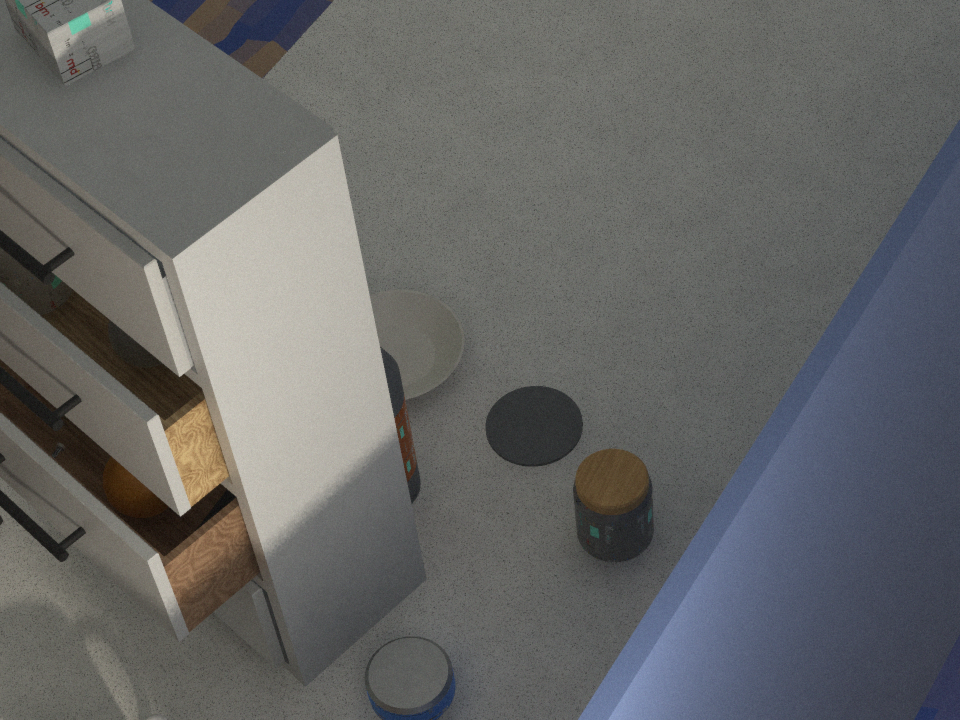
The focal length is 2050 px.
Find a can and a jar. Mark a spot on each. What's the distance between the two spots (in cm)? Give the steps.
Can: pixel (410, 680), depth ~ 195.4 cm
Jar: pixel (613, 505), depth ~ 198.1 cm
Gap across the image ~ 25.5 cm
Depth gap = 198.1 - 195.4 = 2.7 cm
Distance = sqrt(gap across the image**2 + depth gap**2) = sqrt(25.5**2 + 2.7**2) = 25.6 cm
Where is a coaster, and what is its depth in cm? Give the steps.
Position in the image: (534, 426)
Edge pixels: (485, 426), (582, 426)
Span in the image = 582 - 485 = 97 px
Actual span ~ 10.3 cm
Distance = focal length * actual span / span in the image = 2050 * 10.3 / 97 = 217.7 cm
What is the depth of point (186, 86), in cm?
161.5
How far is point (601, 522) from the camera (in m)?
1.997
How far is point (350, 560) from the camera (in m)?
1.931
